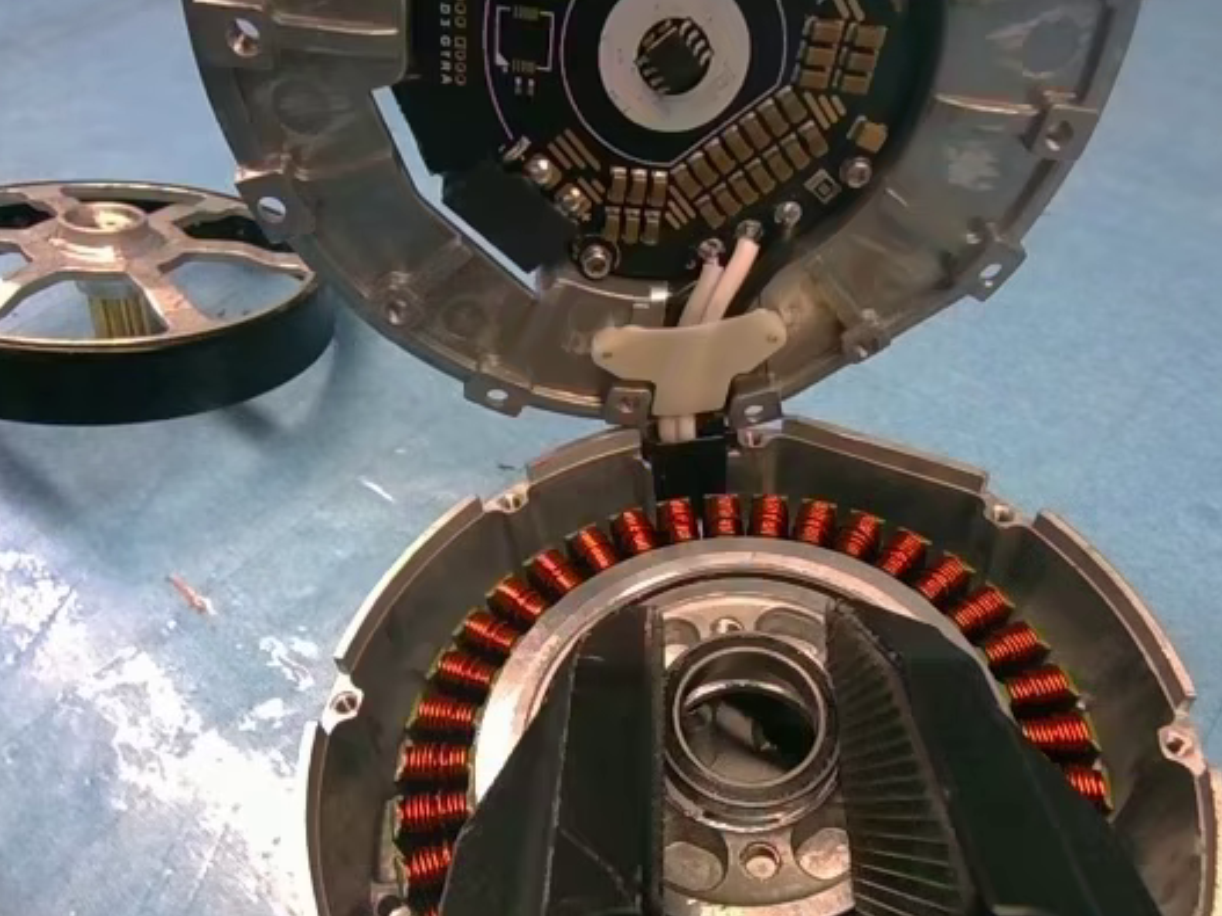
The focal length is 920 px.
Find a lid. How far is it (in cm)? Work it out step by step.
Pixel: (840, 149)
Endpoints: (253, 205), (1044, 205)
Span in pixels = 1044 - 253 = 791 px
Physical span ≈ 9.0 cm
Depth = focal length * physical span / span in pixels = 920 * 9.0 / 791 = 10.5 cm
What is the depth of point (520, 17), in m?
0.092
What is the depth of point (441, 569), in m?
0.119
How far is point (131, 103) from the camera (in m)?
0.295
